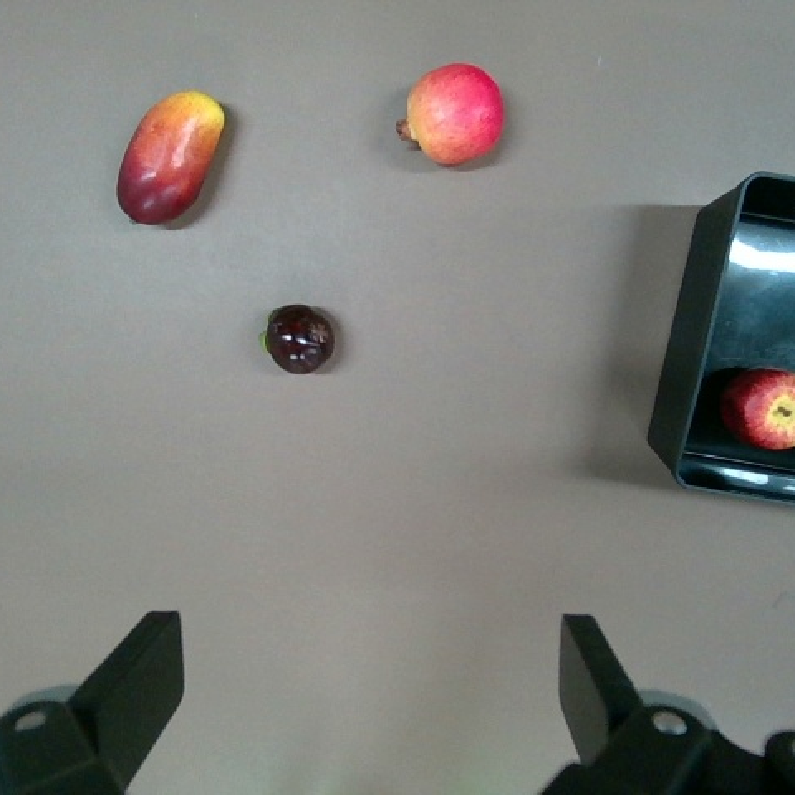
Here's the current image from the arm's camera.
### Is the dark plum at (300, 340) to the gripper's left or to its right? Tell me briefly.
Should be left.

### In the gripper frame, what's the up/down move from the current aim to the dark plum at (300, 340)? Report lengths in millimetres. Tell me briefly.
About 83mm up.

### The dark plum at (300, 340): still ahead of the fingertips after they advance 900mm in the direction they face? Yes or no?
no

